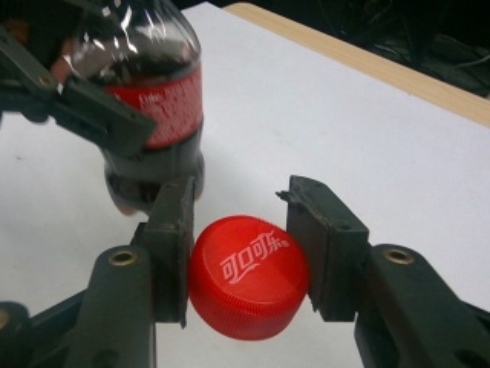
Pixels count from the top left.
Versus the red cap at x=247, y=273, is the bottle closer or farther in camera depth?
Farther.
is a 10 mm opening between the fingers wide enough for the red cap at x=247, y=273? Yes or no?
No.
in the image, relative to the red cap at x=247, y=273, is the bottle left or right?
Left.
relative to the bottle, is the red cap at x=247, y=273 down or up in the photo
Down.
